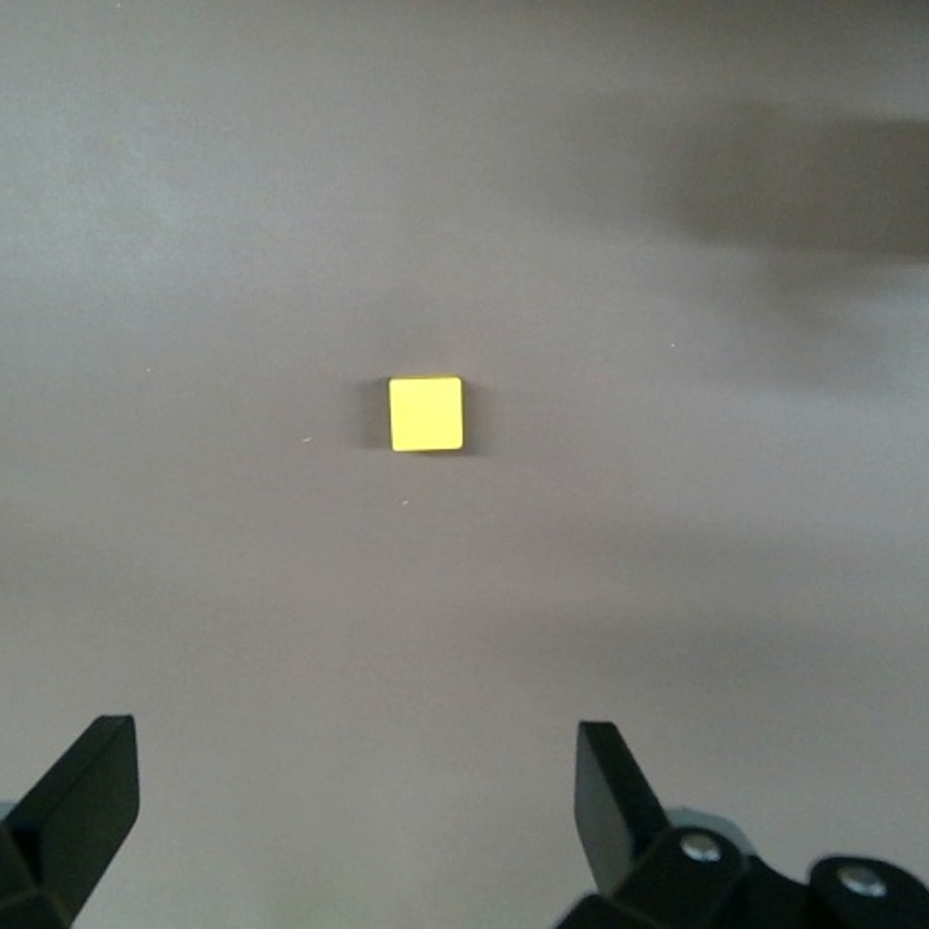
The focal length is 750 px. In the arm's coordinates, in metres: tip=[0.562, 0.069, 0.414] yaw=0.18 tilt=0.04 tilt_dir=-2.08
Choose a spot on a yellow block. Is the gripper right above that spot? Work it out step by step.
Yellow block: at (428, 405)
Where the gripper would land: (407, 464)
Offset right in the image ≈ 0.017 m
Offset up in the image ≈ 0.049 m
Image right, in the arm's axes = (cos(yaw), sin(yaw)) = (cos(0.18), sin(0.18)) = (0.984, 0.179)
Image up, in the arm's axes = (-sin(yaw), cos(yaw)) = (-0.179, 0.984)
Move = offset right × image right + offset up × image up = 0.017 × (0.984, 0.179) + 0.049 × (-0.179, 0.984) = (0.008, 0.051) m
New position = tip + move = (0.562, 0.069) + (0.008, 0.051) = (0.570, 0.120) m
Length of the move = √(0.008² + 0.051²) = 0.052 m
Lined up (within 0.02 m)? 0.052 ≥ 0.02, so no
